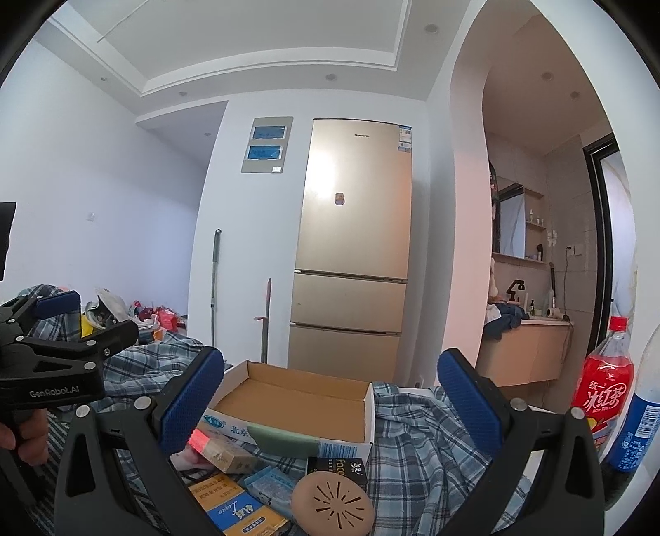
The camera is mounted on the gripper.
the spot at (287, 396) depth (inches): 16
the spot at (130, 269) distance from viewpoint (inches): 91
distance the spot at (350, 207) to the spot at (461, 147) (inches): 31
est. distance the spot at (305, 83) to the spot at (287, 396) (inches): 86
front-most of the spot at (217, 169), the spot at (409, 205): spot at (409, 205)
